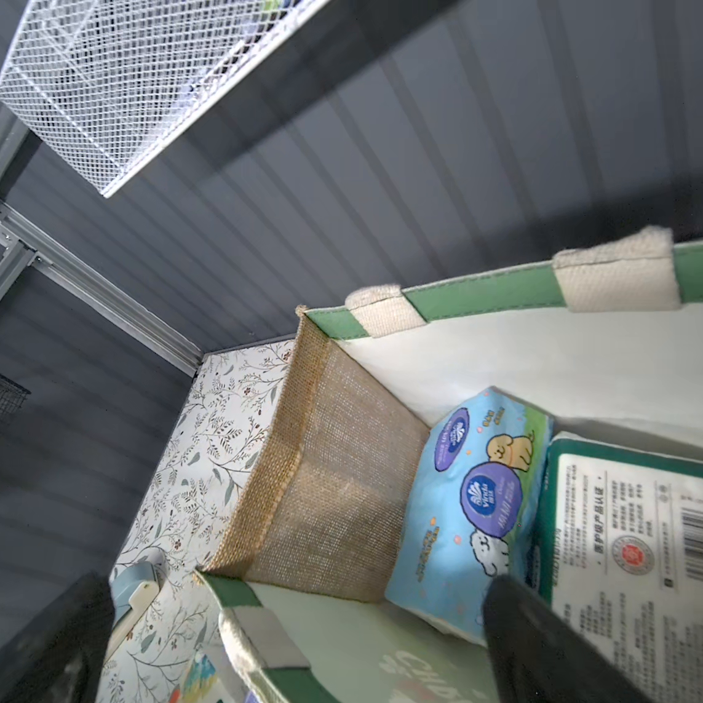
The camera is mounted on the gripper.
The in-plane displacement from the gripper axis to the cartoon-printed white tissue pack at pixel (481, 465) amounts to 10.7 cm to the right and 7.5 cm down.
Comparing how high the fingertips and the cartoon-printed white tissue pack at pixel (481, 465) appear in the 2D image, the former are lower.
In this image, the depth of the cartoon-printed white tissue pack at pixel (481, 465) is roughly 25.0 cm.
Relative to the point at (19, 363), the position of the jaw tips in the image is lower.
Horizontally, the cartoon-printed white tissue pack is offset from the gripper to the right.
